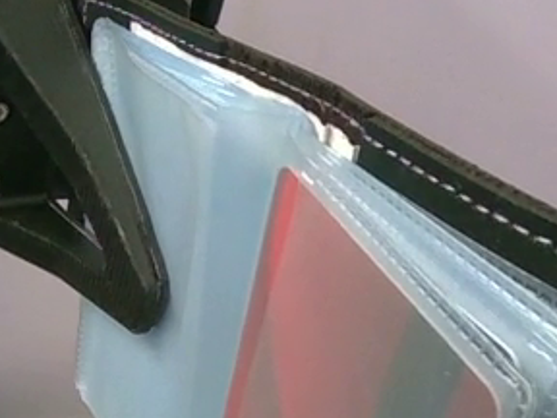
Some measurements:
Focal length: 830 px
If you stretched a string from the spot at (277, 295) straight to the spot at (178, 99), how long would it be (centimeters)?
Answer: 4.3 cm.
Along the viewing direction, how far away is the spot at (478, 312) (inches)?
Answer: 3.7 in.
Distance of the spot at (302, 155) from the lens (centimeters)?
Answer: 12.2 cm.
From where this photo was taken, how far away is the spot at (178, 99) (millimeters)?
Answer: 150 mm.
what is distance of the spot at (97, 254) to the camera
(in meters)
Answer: 0.186 m.
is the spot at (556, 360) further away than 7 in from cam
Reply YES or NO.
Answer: NO.
